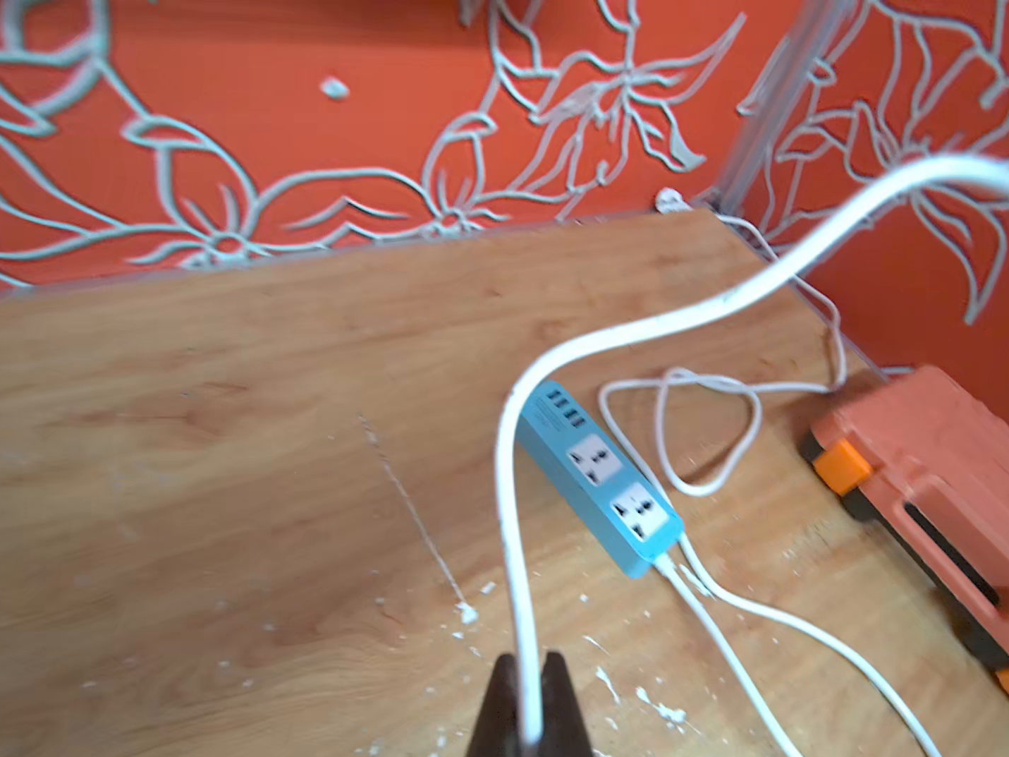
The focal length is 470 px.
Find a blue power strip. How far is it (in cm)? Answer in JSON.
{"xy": [601, 483], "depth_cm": 36.1}
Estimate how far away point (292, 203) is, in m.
0.471
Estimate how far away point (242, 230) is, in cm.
46.4
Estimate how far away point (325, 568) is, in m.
0.316
